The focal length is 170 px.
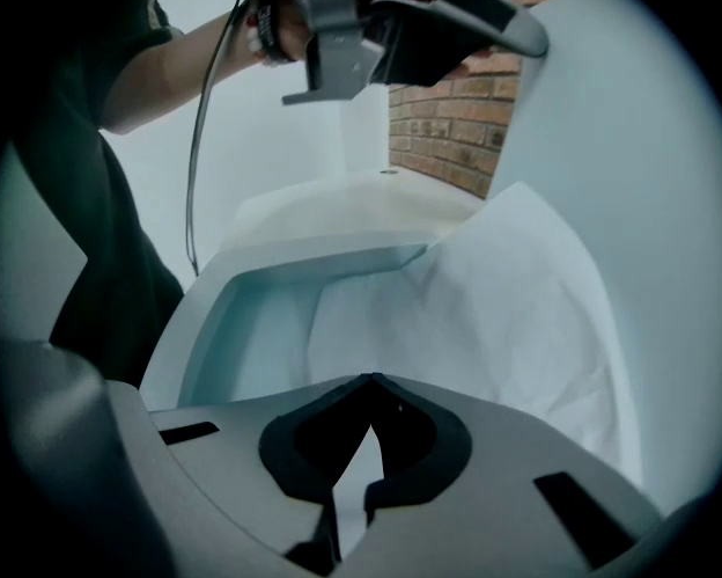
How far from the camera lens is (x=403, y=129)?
0.489 meters

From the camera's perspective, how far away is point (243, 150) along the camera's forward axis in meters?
0.505

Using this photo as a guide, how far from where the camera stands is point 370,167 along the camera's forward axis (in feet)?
2.196

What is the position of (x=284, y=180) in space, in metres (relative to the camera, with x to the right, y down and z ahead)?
(-0.323, -0.451, 0.629)

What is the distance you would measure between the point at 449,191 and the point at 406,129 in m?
0.334

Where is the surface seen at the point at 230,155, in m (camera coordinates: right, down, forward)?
(-0.517, -0.522, 0.499)

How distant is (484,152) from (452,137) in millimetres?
110

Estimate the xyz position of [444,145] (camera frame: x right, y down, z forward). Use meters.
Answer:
(0.231, -0.405, 0.377)

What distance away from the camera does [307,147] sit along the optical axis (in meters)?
0.565

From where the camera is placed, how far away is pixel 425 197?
1.166 ft

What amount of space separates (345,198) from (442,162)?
31.6 cm

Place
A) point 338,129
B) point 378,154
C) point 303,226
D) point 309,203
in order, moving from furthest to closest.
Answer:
point 378,154
point 338,129
point 309,203
point 303,226

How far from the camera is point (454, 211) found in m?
0.300

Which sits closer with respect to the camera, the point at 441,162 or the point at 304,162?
the point at 441,162

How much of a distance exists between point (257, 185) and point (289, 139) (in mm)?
228

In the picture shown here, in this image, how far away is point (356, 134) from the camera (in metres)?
0.568

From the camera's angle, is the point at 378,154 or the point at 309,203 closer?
the point at 309,203

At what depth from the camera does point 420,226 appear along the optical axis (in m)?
0.265

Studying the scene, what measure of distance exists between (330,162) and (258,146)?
0.975 ft

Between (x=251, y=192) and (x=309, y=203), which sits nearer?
(x=309, y=203)

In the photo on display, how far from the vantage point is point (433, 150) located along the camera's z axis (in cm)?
42.0

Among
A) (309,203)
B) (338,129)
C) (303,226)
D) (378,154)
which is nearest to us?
(303,226)

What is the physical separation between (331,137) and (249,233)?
55.0cm
